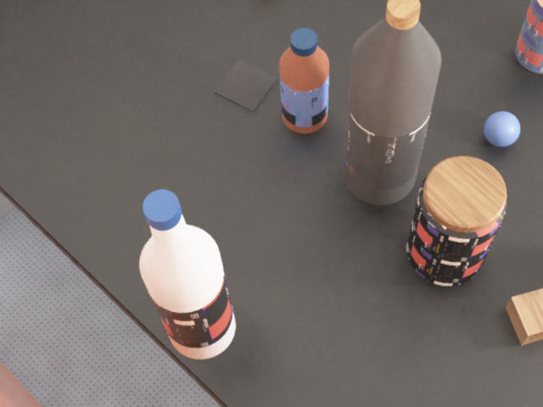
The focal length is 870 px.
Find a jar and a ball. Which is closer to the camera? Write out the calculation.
Jar: pixel (456, 220), depth ≈ 86.2 cm
Ball: pixel (501, 129), depth ≈ 104.0 cm
Depths: 86.2 < 104.0
Answer: jar
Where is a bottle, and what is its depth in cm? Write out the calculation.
Position in the image: (304, 83)
Edge pixels: (280, 80), (327, 80)
Apparent size = 327 − 280 = 47 px
True size ≈ 5.5 cm
Distance from the camera = focal length × true size / apparent size = 870 × 5.5 / 47 = 101.8 cm
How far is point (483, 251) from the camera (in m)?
0.922
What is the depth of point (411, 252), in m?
0.984
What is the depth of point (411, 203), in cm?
104.3
